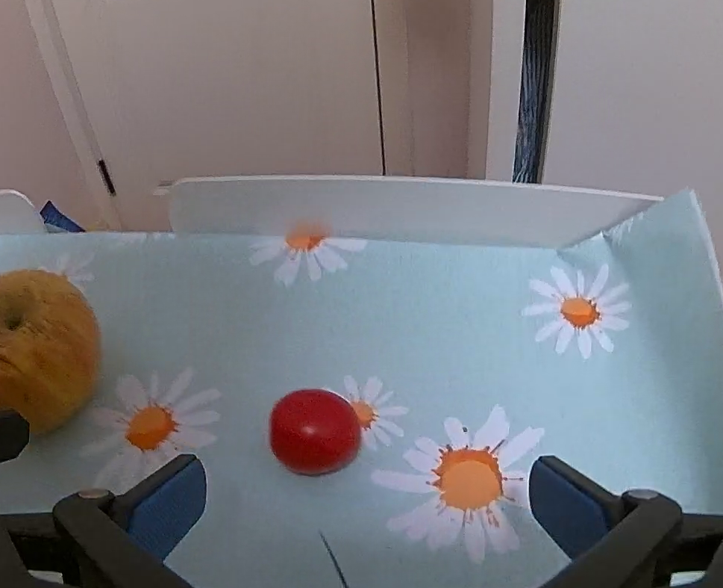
Relative to the camera, the blue daisy tablecloth seen at (431,320) sits at a depth of 252 mm.
In the comparison between the small red fruit seen at (315,432) and the spot at (581,379), the closer to the camera is the small red fruit seen at (315,432).
The scene depth at the spot at (119,225) is 1496 mm.
Looking through the camera, the spot at (231,490) is about 198 mm away.
In camera coordinates, the spot at (423,407) has a depth of 220 mm.
The spot at (313,183) and the spot at (341,515) differ in depth, and the closer of them is the spot at (341,515).
